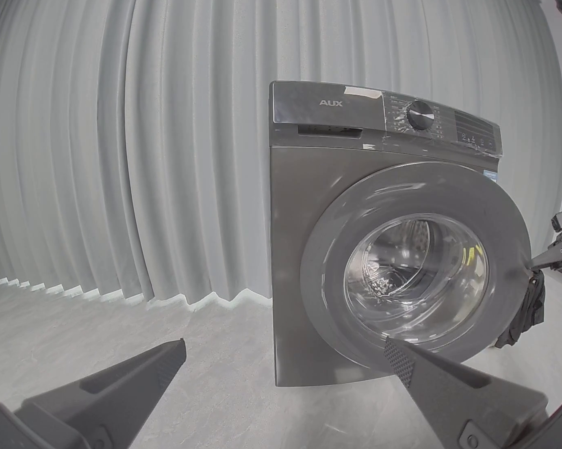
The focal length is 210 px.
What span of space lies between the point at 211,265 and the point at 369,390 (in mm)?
875

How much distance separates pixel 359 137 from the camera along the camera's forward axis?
0.376m

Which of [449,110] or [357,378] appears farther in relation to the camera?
[357,378]

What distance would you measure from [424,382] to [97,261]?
1.419m

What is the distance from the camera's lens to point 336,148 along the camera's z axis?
1.257 ft

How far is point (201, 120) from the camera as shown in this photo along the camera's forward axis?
32.30 inches

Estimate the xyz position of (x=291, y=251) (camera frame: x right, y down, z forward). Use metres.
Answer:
(0.021, 0.058, 0.441)

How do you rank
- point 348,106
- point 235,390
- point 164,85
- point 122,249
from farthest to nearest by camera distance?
point 122,249, point 164,85, point 235,390, point 348,106

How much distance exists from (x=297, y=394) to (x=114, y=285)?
115.0cm

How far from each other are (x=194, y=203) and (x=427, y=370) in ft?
3.307

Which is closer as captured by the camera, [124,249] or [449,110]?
[449,110]

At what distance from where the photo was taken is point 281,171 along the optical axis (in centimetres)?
39.6

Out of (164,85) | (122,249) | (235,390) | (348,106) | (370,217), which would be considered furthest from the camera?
(122,249)

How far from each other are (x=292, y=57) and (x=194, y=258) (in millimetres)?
1029

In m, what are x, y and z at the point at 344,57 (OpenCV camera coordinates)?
(0.275, -0.737, 0.766)

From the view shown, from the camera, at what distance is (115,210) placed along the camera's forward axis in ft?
2.903

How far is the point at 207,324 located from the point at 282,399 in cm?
49.6

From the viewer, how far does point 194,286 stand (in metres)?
1.019

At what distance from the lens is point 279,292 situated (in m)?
0.469

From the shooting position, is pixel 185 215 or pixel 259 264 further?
pixel 259 264

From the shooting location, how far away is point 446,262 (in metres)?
0.473

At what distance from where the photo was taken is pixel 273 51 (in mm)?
766

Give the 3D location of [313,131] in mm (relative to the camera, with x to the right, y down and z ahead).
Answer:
(61, -174, 376)
